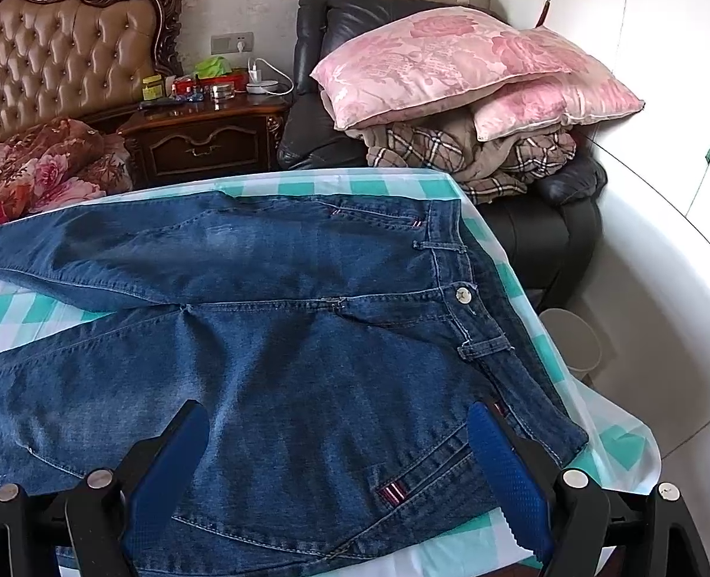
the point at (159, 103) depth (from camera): 1047 mm
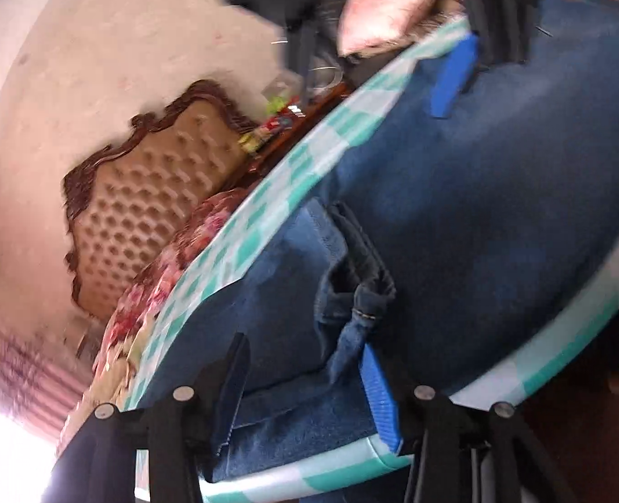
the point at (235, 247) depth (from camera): 465 mm
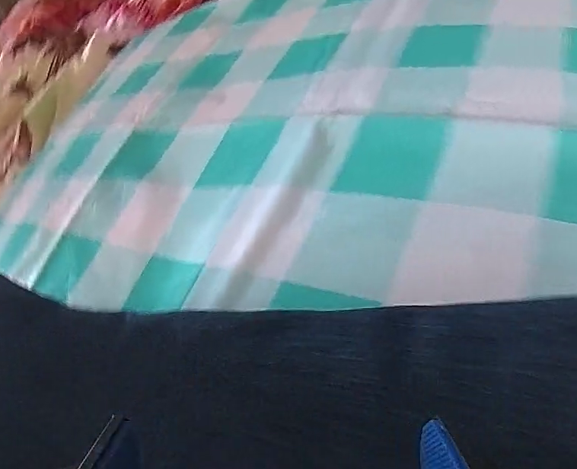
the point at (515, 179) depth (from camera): 199 mm
